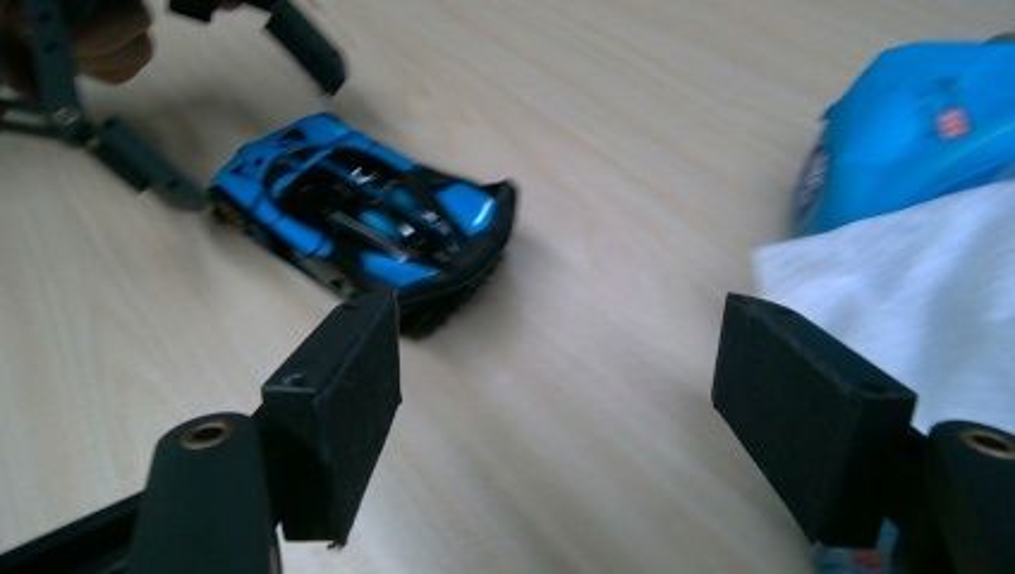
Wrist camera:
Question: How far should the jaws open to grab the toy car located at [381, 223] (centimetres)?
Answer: 6.1 cm

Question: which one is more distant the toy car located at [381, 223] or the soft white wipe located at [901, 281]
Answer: the toy car

